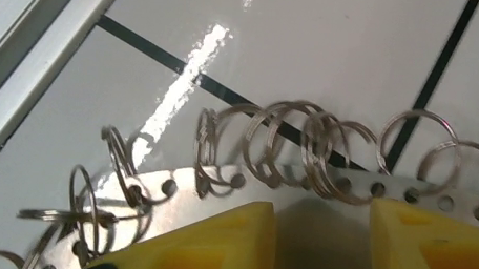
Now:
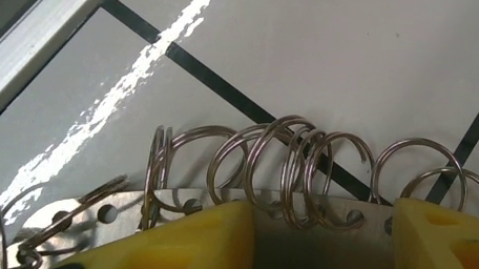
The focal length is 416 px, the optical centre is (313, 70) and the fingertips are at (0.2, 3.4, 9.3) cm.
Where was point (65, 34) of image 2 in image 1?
[70, 49]
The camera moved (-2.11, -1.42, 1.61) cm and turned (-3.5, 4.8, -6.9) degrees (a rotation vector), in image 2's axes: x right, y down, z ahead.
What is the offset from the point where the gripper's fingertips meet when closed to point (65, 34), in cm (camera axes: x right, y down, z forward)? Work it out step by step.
Same point in image 1: (70, 49)
Lens distortion: small
Without the rotation = (70, 49) rotated by (3.5, -4.8, 6.9) degrees = (25, -12)
Disparity in y = -12 - 34 = -46 px
Pixels from centre = -12 - 70 = -82 px
Depth = (focal length × move down - pixels from centre × move ahead) / disparity = (416 × (-1.42) - (-82) × 1.61) / (-46) = (-590.72 - (-132.02)) / (-46) = -458.7 / (-46) = 10.0 cm
Right of the camera = (x - centre x) × depth / focal length = (65 - 313) × 10.0 / 416 = -6.0 cm
Down from the camera = (y - centre y) × depth / focal length = (34 - 70) × 10.0 / 416 = -0.9 cm
Offset = (right, down, depth) - fingertips = (-6.0, -0.9, 10.0) - (0.2, 3.4, 9.3) = (-6.2, -4.3, 0.7) cm
Between the fingers? no
